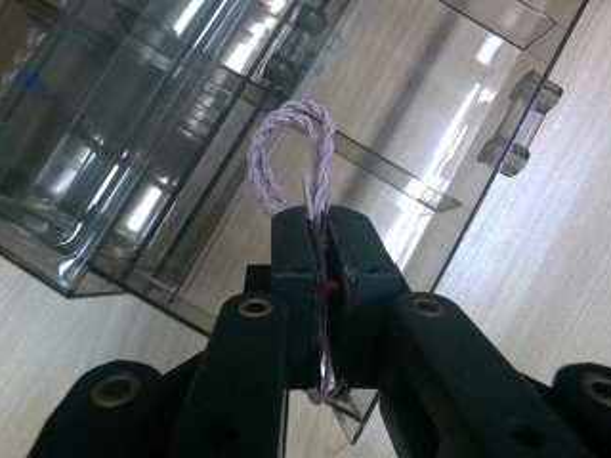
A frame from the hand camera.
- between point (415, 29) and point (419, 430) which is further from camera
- Point (415, 29)
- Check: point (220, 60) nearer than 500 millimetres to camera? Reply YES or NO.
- YES
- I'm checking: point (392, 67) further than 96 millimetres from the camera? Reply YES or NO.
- YES
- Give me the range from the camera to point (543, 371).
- 214 millimetres
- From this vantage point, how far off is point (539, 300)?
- 217 millimetres
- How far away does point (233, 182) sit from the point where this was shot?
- 214 millimetres
